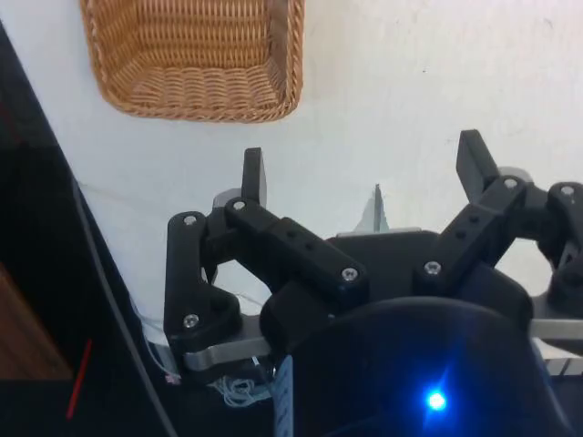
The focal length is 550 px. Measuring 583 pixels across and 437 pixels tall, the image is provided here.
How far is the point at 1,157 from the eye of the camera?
131.2 cm

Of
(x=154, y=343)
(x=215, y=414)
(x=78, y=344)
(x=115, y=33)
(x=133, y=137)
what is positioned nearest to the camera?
(x=115, y=33)

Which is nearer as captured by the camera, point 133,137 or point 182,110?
point 182,110

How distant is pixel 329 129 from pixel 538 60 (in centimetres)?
22.7

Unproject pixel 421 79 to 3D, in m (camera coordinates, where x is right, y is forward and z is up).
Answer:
(0.136, 0.590, 0.158)

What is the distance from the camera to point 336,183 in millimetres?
697

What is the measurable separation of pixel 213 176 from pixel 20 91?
72.7cm

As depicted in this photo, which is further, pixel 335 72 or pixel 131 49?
pixel 335 72

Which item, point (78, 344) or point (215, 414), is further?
point (78, 344)

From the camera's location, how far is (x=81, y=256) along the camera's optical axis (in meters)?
1.23

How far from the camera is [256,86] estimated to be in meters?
0.56

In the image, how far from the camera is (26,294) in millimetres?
1193

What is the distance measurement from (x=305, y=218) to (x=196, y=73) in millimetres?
255

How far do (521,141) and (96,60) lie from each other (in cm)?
46.8

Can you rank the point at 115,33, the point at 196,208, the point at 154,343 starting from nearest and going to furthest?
1. the point at 115,33
2. the point at 196,208
3. the point at 154,343

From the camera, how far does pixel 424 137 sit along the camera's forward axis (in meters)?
0.64

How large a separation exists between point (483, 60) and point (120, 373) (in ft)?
2.97

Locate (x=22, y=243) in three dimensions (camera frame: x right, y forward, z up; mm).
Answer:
(-596, 1230, -34)

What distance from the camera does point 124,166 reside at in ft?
2.25

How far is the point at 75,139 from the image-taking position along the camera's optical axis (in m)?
0.66

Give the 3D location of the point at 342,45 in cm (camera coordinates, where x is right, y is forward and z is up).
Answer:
(5.0, 56.2, 18.4)

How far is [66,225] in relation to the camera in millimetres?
1255

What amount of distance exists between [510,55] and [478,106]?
0.06m
